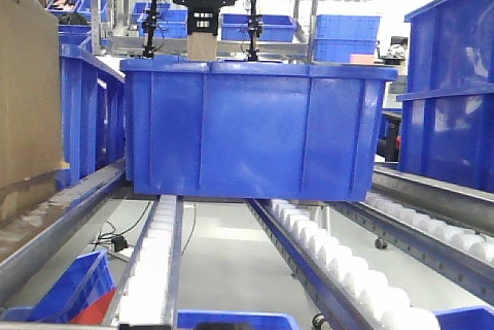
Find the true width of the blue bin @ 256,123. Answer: 17.5 cm
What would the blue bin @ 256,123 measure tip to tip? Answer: 32.8 cm
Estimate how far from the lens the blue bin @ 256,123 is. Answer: 65.9 cm
